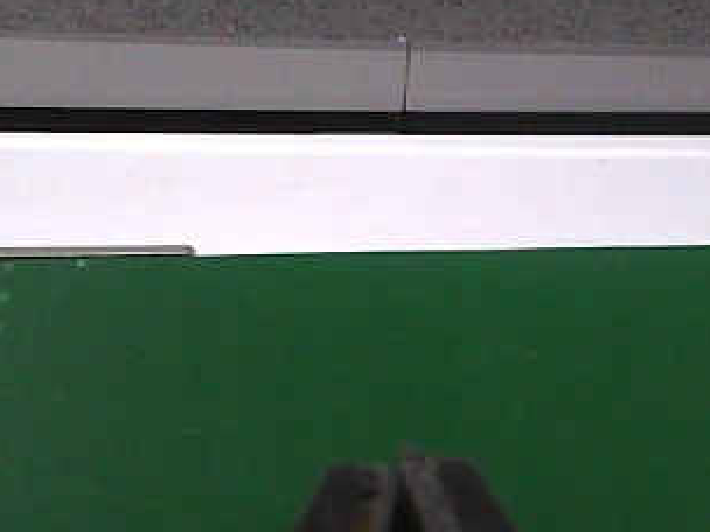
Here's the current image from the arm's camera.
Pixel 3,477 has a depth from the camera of 342 mm.
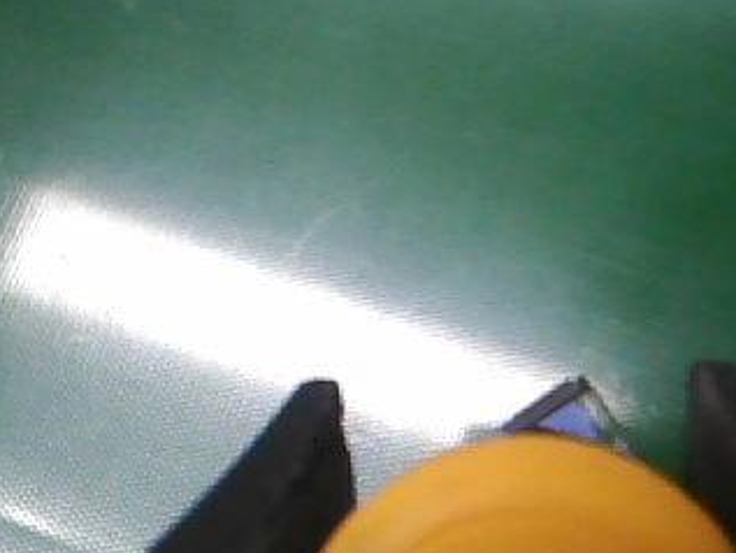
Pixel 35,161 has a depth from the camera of 217 mm.
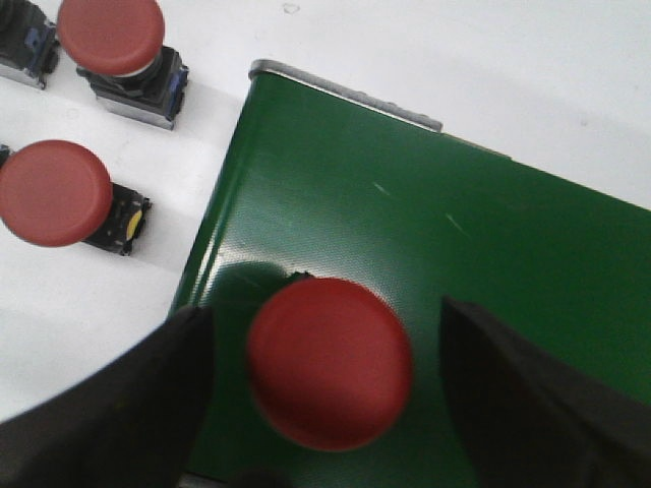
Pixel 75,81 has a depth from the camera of 255 mm.
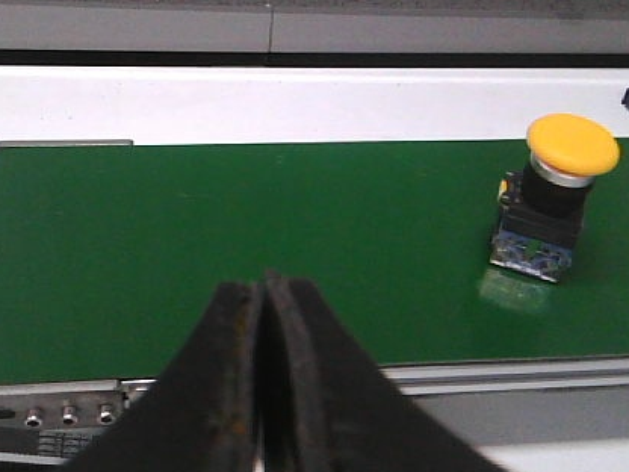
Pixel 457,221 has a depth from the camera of 396 mm.
